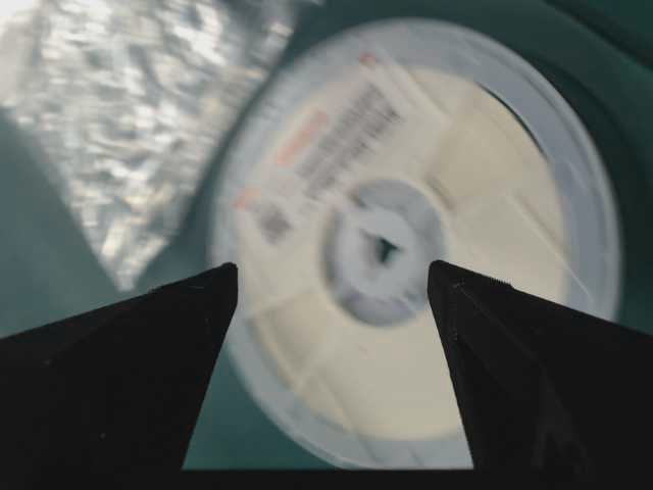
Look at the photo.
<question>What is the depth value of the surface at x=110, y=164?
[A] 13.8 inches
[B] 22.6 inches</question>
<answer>[A]</answer>
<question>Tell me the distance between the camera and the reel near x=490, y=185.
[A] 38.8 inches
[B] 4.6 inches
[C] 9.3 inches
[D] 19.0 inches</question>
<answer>[C]</answer>
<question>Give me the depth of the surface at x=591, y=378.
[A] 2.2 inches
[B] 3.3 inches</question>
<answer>[B]</answer>
